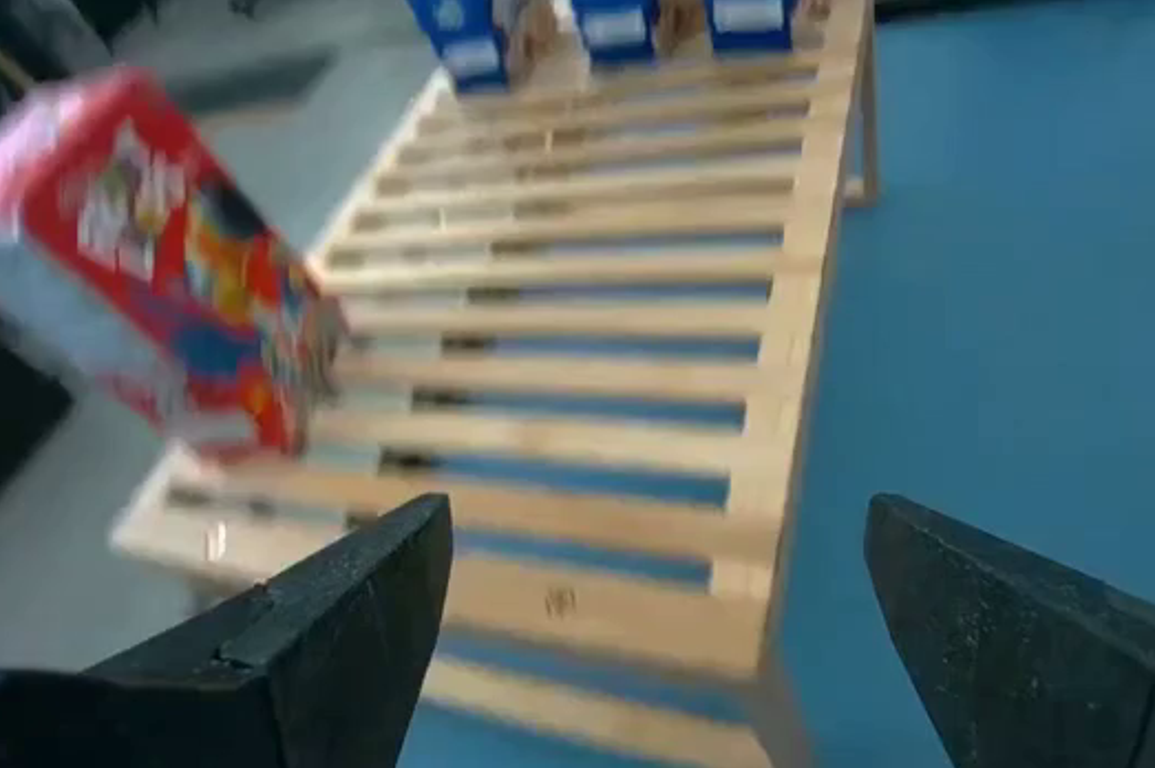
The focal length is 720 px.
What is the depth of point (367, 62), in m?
3.077
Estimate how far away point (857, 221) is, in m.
0.490
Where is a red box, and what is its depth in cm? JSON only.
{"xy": [126, 259], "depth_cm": 21.2}
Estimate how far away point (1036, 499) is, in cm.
33.6
